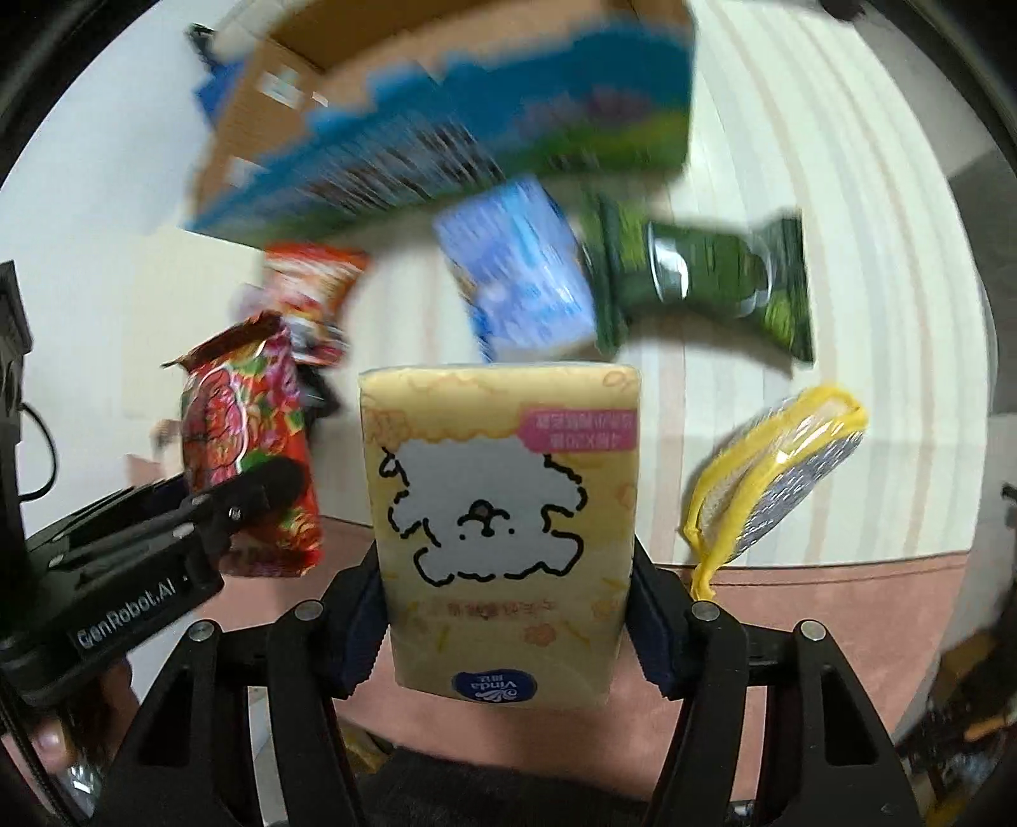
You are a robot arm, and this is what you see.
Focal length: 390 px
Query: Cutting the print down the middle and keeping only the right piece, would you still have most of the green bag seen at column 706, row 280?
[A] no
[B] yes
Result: B
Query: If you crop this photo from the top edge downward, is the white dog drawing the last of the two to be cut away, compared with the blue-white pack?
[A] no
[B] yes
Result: B
